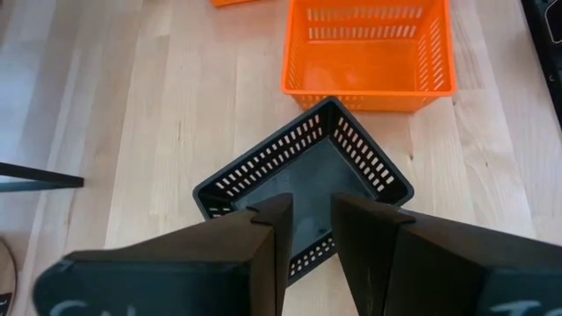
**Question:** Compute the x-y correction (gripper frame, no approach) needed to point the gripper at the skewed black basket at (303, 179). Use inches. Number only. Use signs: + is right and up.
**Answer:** (0.4, -2.5)

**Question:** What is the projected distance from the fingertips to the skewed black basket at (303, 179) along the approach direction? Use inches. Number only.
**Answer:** 6.9

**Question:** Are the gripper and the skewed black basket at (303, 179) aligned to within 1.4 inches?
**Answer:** No.

